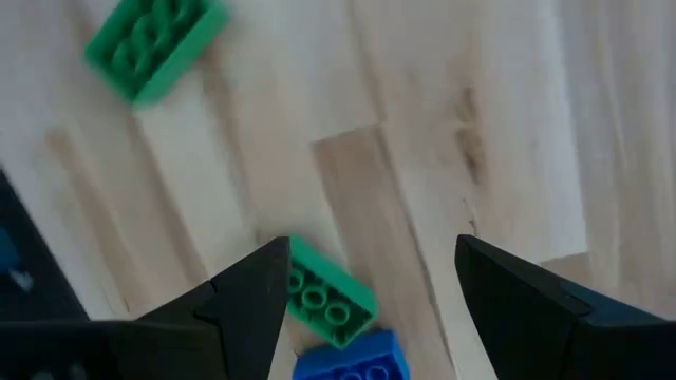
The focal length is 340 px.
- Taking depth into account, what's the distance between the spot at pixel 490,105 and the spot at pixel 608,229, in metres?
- ~0.097 m
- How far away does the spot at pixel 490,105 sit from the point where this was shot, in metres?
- ~0.172 m
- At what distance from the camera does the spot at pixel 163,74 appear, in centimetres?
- ~15.7 cm
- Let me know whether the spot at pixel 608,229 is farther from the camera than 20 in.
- no
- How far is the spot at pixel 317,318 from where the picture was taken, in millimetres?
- ~192 mm
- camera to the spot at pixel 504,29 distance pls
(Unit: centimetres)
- ~16.1 cm
